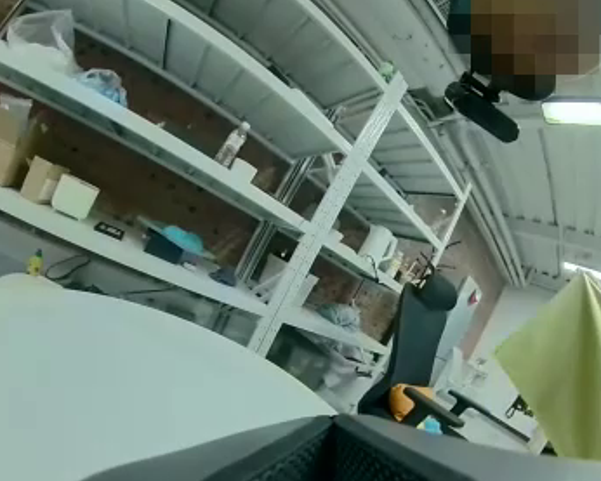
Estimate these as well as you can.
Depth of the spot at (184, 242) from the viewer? It's 96.8 centimetres away.
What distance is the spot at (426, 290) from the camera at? Somewhere near 105.3 centimetres.
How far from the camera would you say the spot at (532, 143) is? Roughly 182.3 centimetres.
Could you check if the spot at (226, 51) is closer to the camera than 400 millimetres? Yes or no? no
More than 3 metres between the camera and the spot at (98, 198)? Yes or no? no
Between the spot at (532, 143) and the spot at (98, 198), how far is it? Somewhere around 321.2 centimetres.
